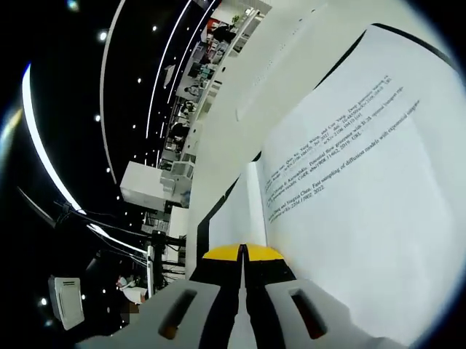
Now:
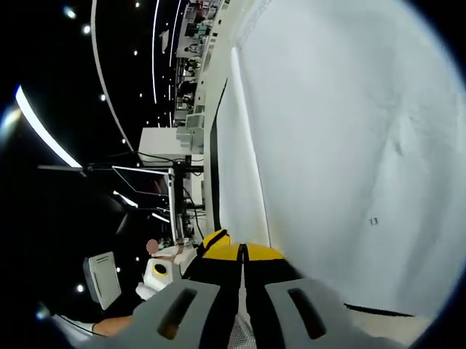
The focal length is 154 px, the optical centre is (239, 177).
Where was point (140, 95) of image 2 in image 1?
[133, 126]
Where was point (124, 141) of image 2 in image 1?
[108, 170]
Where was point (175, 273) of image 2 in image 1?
out of view
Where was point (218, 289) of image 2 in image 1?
on the gripper
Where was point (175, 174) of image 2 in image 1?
[155, 253]
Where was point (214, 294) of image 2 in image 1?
on the gripper
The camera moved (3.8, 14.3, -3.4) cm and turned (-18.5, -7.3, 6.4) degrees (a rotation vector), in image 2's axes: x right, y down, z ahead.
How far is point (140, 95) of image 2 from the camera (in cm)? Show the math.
Same point in image 1: (133, 126)
Lens distortion: too large to triangulate
Depth by eye ≈ 349.2 cm
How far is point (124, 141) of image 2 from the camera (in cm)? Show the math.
Same point in image 1: (108, 170)
Lens distortion: too large to triangulate
Depth by eye ≈ 307.4 cm
